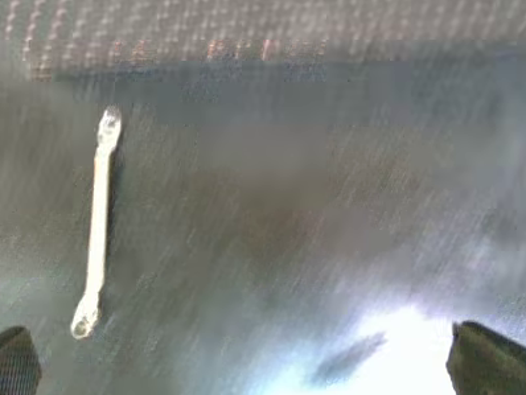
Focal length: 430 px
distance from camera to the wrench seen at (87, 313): 14.8in.
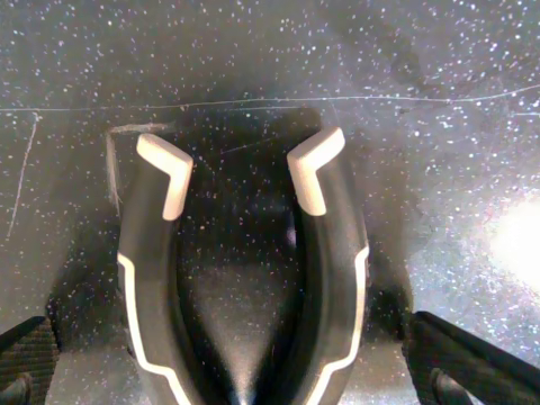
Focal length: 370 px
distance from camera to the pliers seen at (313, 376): 3.2in.
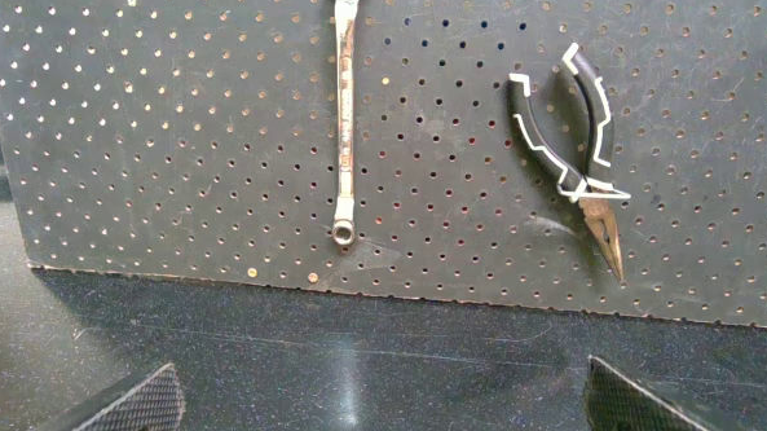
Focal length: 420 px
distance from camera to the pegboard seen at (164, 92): 12.4in.
